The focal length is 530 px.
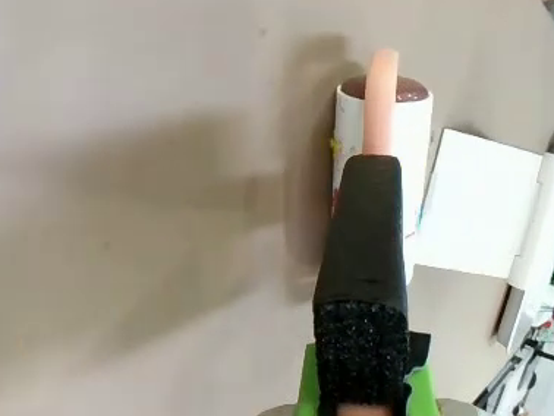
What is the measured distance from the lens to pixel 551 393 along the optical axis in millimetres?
3387

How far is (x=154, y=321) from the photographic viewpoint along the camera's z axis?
20.1 cm

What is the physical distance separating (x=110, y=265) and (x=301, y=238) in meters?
0.11

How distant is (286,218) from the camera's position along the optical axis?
0.25 meters

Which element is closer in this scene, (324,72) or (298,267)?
(324,72)

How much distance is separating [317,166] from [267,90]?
5.7cm

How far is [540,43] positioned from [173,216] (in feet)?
1.61

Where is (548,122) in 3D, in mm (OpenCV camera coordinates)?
(372, -118, 660)

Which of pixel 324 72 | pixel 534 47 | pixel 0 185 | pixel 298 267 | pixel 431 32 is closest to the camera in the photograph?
pixel 0 185

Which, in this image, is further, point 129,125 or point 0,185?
point 129,125

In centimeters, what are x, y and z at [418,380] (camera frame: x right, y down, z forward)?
(3.5, 4.3, 12.6)

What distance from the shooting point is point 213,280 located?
0.727 ft

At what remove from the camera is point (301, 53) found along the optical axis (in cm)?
22.0

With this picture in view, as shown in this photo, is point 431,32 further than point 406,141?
Yes

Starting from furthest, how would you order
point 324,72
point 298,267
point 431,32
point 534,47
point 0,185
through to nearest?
point 534,47
point 431,32
point 298,267
point 324,72
point 0,185

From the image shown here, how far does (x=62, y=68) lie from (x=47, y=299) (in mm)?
73

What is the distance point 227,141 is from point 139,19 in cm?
6.3

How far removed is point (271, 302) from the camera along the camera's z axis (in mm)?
261

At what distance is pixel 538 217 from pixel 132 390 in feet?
1.02

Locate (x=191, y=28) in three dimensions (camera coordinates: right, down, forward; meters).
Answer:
(-0.030, -0.060, 0.172)

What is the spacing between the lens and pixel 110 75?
155 millimetres

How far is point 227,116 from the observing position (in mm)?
199

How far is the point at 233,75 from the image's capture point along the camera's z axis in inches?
7.65
